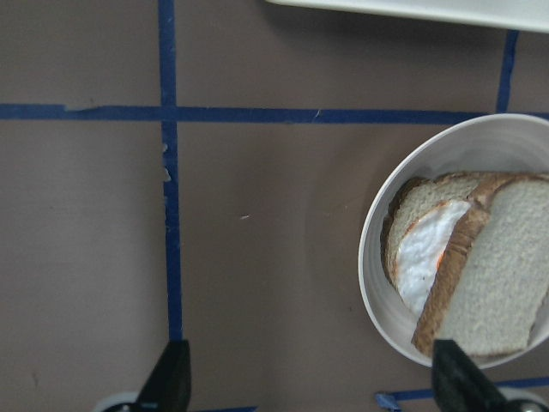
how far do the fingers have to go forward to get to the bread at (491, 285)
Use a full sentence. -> Ignoring sideways offset, the bread at (491, 285) is ahead of the fingertips along the gripper's axis by 11.1 centimetres.
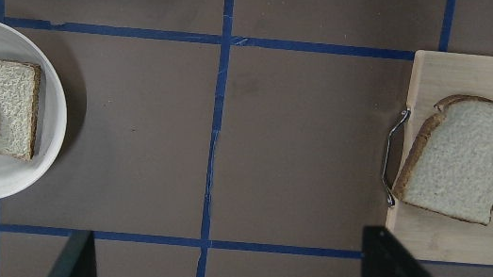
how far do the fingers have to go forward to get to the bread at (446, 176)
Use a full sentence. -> Ignoring sideways offset, the bread at (446, 176) is ahead of the fingertips along the gripper's axis by 30.8 centimetres.
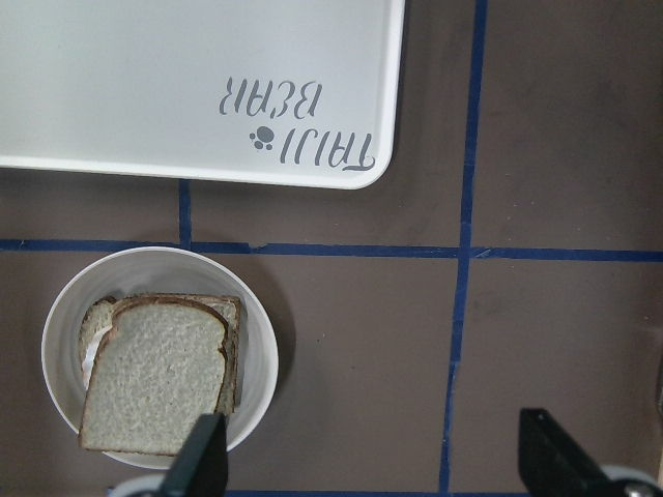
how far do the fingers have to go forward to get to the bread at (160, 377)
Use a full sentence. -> Ignoring sideways offset, the bread at (160, 377) is ahead of the fingertips along the gripper's axis by 23.2 centimetres.
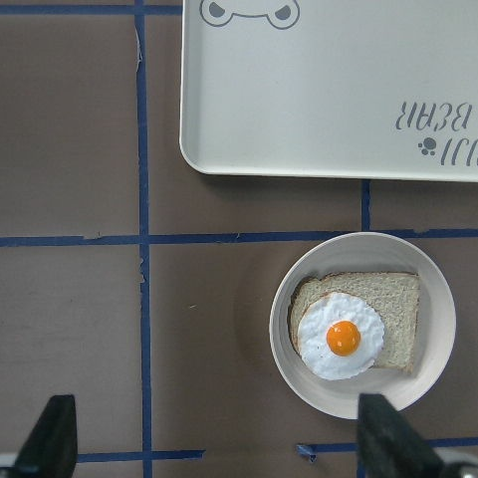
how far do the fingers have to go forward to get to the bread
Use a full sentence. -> Ignoring sideways offset, the bread is ahead of the fingertips along the gripper's axis by 33.1 centimetres.
